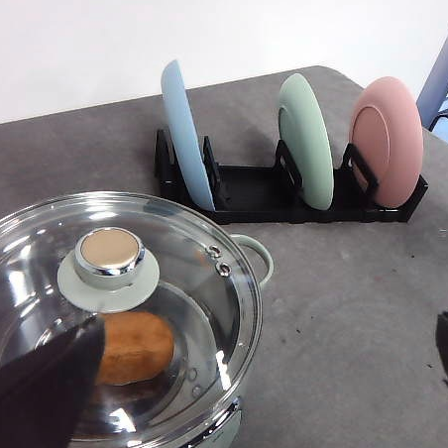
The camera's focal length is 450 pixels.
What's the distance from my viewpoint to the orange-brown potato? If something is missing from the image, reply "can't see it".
37.4 cm
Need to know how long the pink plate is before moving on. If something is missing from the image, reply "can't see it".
18.7 cm
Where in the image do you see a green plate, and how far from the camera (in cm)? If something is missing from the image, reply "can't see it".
305,153, 59.8 cm
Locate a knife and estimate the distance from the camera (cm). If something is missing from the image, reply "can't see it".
can't see it
